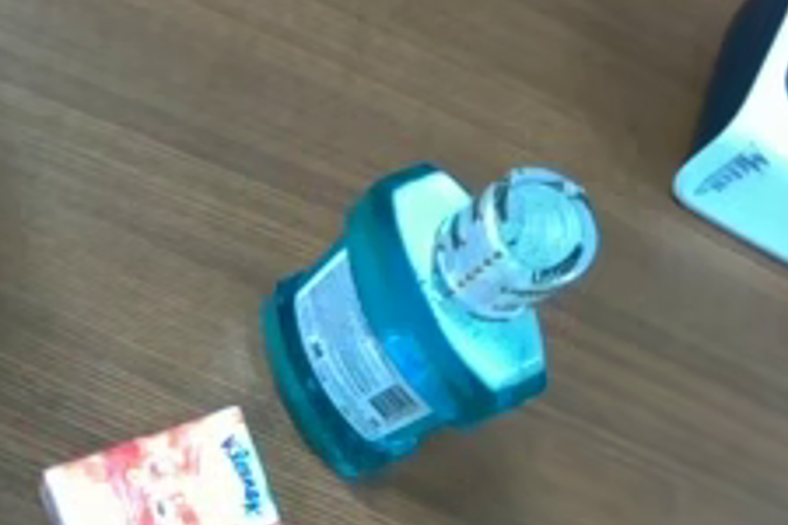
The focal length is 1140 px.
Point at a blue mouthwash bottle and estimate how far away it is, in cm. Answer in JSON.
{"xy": [404, 327], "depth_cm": 32.0}
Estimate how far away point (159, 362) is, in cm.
42.7
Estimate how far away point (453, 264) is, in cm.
30.2
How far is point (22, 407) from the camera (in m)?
0.408
